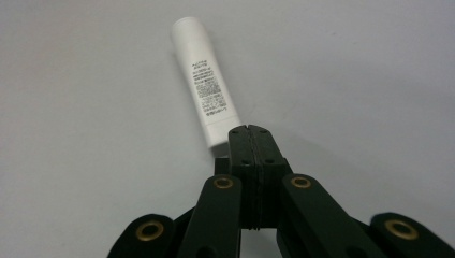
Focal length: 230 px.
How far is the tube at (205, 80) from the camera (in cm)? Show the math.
Physical span: about 2.2 cm
Endpoints: (189, 87), (221, 75)
Span in pixels = sqrt((221 - 189)^2 + (87 - 75)^2) = 34 px
Distance from the camera = focal length * physical span / span in pixels = 230 * 2.2 / 34 = 14.9 cm
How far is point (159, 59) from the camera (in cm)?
16.6
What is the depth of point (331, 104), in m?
0.14
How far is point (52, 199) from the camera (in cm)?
12.6
